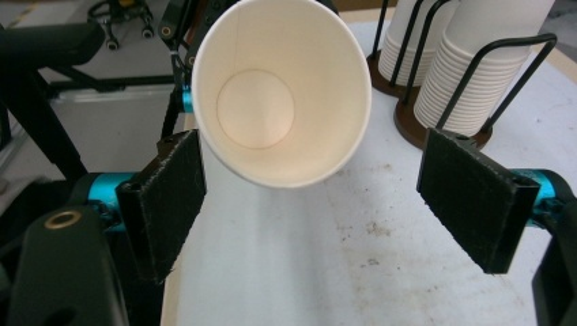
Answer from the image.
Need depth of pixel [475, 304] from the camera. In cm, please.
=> I'd estimate 22.4cm.
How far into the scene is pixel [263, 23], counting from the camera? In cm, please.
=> 12.5cm or so.
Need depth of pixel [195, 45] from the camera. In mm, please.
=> About 176mm.
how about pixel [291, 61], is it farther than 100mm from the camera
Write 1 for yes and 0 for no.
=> 1
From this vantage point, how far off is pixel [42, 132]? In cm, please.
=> Estimated at 50.5cm.
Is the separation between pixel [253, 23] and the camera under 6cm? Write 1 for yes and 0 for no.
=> 0
